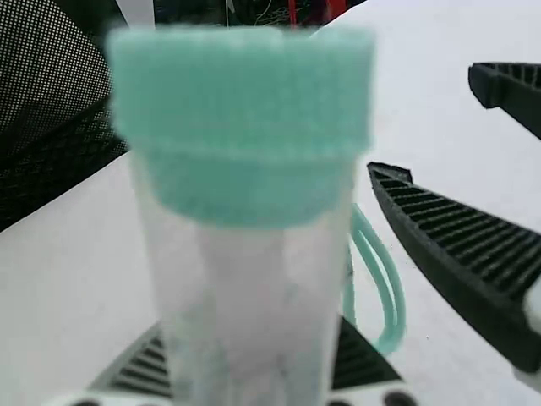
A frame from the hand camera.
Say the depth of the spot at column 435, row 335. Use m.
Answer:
0.213
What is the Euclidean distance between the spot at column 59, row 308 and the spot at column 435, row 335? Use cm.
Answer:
25.1
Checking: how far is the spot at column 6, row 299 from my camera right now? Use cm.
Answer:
28.7
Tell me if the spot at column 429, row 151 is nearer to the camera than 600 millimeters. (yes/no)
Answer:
Yes.
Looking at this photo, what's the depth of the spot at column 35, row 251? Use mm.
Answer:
311
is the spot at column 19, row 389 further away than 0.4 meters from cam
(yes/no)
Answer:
No.
